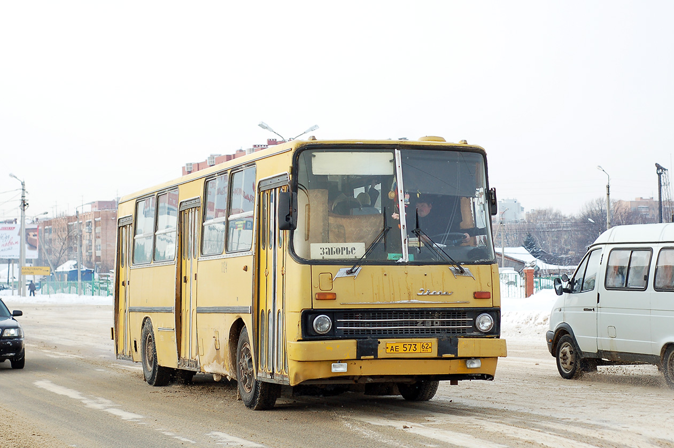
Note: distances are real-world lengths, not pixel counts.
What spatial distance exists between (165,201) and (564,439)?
8199 millimetres

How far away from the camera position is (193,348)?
485 inches

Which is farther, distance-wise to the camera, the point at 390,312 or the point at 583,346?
the point at 583,346

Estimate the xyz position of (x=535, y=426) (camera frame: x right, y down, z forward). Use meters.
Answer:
(1.96, 2.00, 8.58)

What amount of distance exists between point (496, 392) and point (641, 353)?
233 cm

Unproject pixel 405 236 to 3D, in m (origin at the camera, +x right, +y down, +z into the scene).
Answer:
(0.74, 0.14, 9.40)

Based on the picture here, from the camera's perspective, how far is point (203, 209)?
40.3ft

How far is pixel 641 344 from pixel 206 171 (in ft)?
22.2

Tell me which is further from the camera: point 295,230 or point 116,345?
point 116,345

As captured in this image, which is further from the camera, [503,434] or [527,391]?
[527,391]

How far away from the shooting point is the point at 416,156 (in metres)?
9.72

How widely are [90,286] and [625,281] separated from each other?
68210mm

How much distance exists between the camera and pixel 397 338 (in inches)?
361

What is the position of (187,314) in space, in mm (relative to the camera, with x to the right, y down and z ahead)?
(-2164, 1318, 12617)

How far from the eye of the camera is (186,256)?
12.8m

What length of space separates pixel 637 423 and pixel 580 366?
5.09m

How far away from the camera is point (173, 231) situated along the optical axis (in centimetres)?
1346

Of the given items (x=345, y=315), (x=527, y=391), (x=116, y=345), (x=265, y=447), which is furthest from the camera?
(x=116, y=345)

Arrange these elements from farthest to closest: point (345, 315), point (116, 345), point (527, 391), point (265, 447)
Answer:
point (116, 345), point (527, 391), point (345, 315), point (265, 447)

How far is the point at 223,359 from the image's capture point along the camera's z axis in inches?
436

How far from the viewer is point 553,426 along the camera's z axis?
8609mm

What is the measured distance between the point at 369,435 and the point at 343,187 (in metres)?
2.69

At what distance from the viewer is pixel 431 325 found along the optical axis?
9328 mm
